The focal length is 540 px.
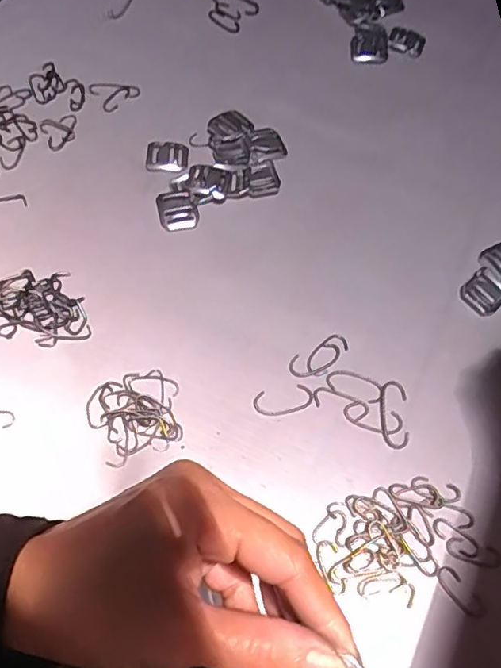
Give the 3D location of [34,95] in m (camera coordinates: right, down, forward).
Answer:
(-0.193, -0.212, 0.487)

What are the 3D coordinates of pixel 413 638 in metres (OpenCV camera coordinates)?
(0.095, 0.177, 0.312)

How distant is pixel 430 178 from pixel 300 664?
1.351 ft

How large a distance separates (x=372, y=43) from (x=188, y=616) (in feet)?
1.797

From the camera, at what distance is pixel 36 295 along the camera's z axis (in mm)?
388

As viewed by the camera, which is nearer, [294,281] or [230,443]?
[230,443]

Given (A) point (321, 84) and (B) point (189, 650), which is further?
(A) point (321, 84)

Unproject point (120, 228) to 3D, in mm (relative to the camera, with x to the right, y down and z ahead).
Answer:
(-103, -83, 427)

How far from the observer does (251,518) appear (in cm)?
18.2

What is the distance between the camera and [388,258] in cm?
43.9

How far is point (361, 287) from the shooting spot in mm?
422

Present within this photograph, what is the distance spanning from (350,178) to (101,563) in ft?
1.270

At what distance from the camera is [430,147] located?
0.493 meters

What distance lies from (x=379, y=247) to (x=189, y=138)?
7.36 inches

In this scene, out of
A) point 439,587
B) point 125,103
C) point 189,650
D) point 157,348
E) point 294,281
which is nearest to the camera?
point 189,650

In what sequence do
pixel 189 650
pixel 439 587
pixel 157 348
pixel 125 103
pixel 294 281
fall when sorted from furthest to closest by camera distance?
pixel 125 103
pixel 294 281
pixel 157 348
pixel 439 587
pixel 189 650

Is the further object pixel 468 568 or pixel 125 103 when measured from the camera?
pixel 125 103

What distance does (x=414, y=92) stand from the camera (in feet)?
1.721

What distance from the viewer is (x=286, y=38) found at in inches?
21.37

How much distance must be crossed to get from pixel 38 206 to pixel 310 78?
0.277 metres

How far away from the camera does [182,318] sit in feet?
1.309

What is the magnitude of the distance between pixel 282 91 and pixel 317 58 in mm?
56

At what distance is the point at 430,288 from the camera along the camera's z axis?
1.408ft
